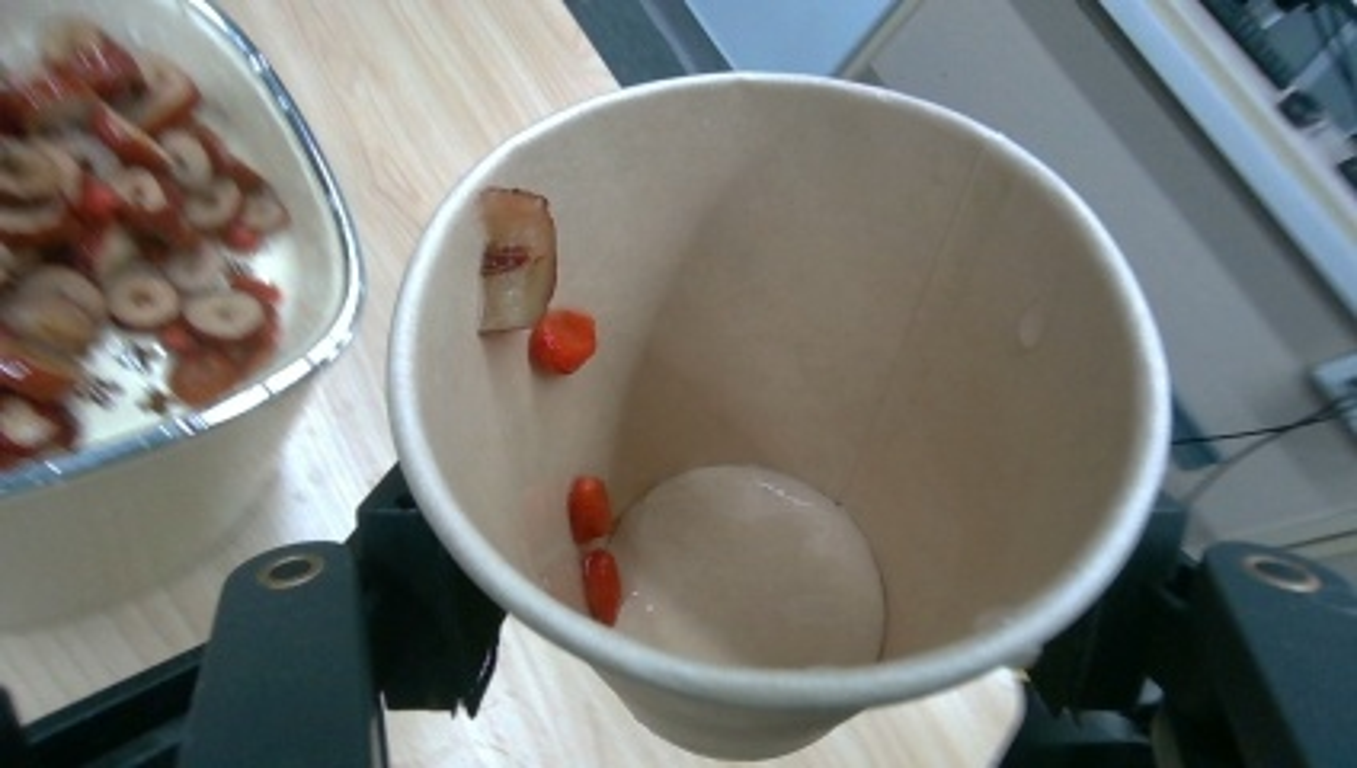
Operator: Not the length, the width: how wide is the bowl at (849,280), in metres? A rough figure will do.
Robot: 0.07 metres
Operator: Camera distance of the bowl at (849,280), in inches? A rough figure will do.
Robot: 4 inches
